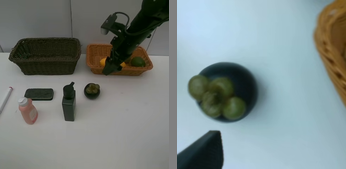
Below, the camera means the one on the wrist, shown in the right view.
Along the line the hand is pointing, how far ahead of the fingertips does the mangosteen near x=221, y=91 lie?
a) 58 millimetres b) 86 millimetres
b
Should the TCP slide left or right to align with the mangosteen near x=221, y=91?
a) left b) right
a
